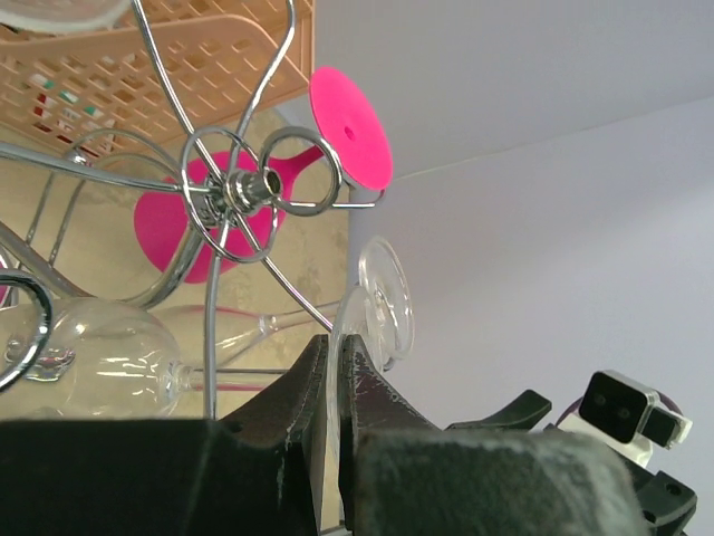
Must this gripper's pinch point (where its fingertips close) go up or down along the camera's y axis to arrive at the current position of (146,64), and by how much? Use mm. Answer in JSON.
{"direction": "up", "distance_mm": 181}

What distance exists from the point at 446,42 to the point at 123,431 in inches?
30.45

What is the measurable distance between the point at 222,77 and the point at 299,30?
0.086m

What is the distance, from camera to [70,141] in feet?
1.361

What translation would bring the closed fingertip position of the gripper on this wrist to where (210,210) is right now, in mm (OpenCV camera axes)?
(-52, -49, 23)

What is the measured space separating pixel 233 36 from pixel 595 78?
693 millimetres

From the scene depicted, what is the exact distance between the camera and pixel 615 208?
0.796m

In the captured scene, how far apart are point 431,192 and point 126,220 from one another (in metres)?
0.662

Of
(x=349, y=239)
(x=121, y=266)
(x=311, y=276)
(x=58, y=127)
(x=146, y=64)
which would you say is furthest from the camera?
(x=349, y=239)

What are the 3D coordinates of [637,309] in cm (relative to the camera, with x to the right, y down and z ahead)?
(46.4, 6.4, 72.6)

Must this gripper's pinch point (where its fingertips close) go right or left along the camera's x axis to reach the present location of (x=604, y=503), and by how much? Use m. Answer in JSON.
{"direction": "right", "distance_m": 0.025}

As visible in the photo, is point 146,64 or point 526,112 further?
point 526,112

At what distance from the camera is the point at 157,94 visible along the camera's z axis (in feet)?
1.167

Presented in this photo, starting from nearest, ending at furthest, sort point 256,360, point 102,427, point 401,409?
1. point 102,427
2. point 401,409
3. point 256,360

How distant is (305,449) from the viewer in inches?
2.55

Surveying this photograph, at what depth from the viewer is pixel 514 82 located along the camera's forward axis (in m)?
0.764

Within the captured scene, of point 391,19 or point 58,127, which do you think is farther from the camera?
point 391,19

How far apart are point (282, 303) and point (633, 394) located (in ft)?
1.760

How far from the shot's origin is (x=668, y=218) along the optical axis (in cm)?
75.0

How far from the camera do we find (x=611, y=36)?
67.6 centimetres

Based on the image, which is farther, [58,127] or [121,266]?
[121,266]

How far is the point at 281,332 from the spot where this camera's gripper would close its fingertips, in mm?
586

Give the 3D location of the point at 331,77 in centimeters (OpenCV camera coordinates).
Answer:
(-1.7, -10.9, 24.2)

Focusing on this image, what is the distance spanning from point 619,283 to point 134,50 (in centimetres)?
77.7

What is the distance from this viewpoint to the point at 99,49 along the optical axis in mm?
309

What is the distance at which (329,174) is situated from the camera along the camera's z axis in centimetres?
95.7

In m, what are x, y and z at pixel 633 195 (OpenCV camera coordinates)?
(0.496, -0.139, 0.788)
